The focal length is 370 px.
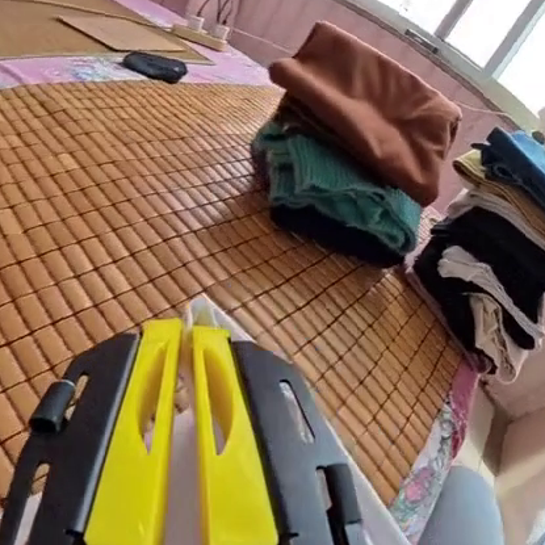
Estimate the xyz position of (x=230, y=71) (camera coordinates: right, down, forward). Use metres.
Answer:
(-0.110, -0.645, 1.097)

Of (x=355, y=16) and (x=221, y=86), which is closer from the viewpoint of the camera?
(x=221, y=86)

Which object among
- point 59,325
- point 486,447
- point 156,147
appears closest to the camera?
point 59,325

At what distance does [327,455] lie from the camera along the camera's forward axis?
0.08 m

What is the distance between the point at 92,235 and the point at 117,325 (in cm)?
12.6

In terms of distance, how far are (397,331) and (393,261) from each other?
0.13 m

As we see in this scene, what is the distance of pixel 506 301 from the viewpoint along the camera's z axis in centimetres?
60.1

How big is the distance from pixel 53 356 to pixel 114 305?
0.09 m

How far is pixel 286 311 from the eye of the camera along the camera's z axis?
47.2 cm

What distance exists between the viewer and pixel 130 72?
76.5 centimetres

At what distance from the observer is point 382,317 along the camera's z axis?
0.58 m

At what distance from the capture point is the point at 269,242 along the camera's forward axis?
1.830 feet

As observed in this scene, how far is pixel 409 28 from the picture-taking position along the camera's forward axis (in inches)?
61.56

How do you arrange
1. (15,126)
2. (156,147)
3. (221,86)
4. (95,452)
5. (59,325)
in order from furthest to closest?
1. (221,86)
2. (156,147)
3. (15,126)
4. (59,325)
5. (95,452)

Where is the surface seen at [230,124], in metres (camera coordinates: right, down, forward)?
(-0.083, -0.330, 0.790)

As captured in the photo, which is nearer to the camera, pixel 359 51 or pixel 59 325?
pixel 59 325

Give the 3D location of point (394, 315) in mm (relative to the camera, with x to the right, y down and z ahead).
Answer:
(204, 67, 602)

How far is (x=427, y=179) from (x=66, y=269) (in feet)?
1.64

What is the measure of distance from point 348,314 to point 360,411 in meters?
0.15

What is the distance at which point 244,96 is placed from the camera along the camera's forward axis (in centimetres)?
97.8

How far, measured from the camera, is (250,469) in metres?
0.07

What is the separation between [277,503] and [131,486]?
0.097 feet

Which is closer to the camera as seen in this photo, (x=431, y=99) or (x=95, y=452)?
(x=95, y=452)
